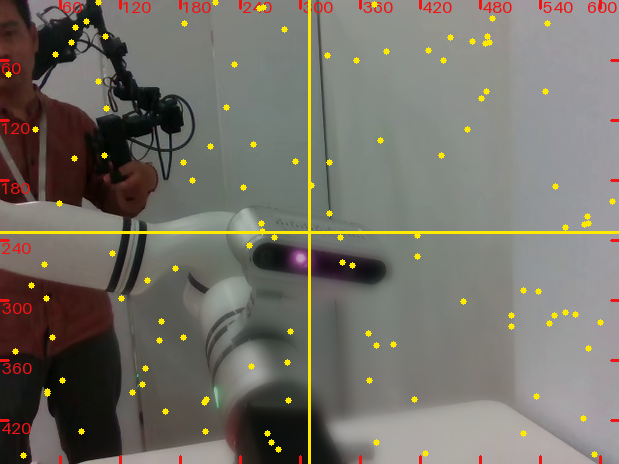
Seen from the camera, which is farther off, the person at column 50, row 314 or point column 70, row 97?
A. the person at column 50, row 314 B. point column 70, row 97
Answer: B
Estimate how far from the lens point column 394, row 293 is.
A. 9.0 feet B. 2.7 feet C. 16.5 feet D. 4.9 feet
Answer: D
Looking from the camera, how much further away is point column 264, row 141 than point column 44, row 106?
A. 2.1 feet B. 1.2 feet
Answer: A
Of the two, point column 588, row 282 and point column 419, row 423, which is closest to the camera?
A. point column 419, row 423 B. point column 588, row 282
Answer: B
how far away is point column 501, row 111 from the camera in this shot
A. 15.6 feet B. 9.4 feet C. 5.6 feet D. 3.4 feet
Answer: D
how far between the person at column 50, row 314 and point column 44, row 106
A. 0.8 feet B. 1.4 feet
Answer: B
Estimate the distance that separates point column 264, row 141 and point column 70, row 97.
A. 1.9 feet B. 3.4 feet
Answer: A
